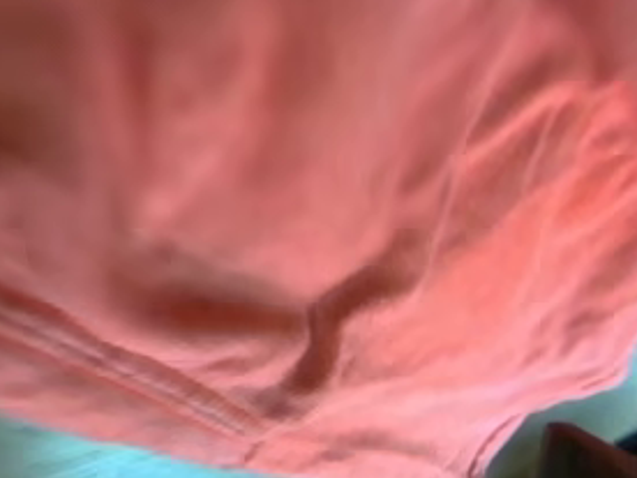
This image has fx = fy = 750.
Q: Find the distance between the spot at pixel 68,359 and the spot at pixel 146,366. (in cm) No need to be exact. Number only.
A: 2
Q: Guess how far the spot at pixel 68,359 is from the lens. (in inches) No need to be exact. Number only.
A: 5
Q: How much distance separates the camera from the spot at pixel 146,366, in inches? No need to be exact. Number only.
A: 6
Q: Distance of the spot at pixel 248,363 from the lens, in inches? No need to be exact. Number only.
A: 6
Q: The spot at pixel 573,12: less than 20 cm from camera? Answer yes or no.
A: Yes.
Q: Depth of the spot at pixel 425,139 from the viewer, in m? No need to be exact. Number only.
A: 0.15
